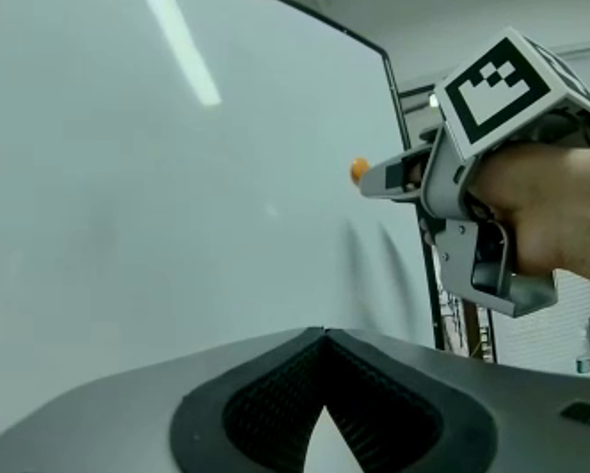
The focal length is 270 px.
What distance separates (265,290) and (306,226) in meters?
0.074

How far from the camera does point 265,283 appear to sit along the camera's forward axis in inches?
9.18

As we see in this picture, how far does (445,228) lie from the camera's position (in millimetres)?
176

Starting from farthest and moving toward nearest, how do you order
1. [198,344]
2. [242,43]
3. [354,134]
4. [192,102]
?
1. [354,134]
2. [242,43]
3. [192,102]
4. [198,344]

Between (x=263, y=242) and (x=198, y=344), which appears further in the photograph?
(x=263, y=242)

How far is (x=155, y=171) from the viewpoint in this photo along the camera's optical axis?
0.201 metres

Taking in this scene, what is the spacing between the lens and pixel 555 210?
9.9cm

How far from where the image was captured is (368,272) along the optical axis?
11.47 inches

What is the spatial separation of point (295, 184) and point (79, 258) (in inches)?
7.69

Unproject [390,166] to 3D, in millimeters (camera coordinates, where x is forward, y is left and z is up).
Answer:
(204, -77, 56)

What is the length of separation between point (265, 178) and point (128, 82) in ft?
0.501

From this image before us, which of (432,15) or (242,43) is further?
(432,15)

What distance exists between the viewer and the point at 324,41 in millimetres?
325

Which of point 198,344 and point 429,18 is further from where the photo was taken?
point 429,18

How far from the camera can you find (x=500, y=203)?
0.126 metres

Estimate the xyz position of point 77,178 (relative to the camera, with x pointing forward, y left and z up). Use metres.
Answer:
(0.170, 0.163, 0.038)

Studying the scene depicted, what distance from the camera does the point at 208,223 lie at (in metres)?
0.217

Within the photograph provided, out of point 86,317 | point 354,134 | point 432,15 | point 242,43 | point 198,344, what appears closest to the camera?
point 86,317

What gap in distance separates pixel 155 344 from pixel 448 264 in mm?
211

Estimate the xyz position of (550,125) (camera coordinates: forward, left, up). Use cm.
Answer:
(10.3, -14.1, 5.7)

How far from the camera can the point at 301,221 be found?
26.1 cm

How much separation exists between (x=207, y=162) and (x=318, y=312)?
0.170 m

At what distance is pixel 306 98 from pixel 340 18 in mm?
2165
